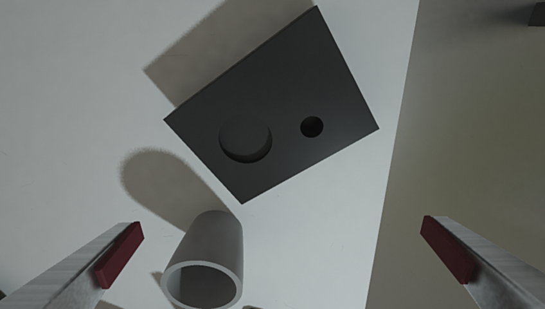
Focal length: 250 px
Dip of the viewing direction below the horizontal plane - 62°
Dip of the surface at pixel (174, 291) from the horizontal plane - 87°
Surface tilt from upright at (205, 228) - 7°
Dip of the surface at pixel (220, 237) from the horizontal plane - 84°
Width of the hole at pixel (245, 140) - 0.04 m
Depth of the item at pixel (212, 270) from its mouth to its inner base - 0.06 m
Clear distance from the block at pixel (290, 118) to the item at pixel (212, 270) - 0.03 m
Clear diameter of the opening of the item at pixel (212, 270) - 0.05 m
